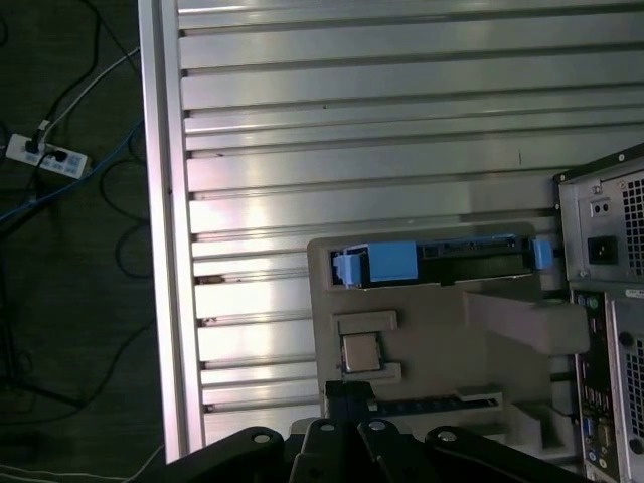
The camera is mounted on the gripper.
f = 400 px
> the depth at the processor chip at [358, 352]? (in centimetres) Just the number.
35.9
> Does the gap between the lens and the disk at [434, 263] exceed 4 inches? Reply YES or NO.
YES
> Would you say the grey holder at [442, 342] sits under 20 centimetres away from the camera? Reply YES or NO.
NO
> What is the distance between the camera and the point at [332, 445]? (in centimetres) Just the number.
10.0
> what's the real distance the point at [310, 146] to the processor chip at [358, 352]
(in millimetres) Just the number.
199
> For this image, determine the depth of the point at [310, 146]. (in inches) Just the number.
15.2
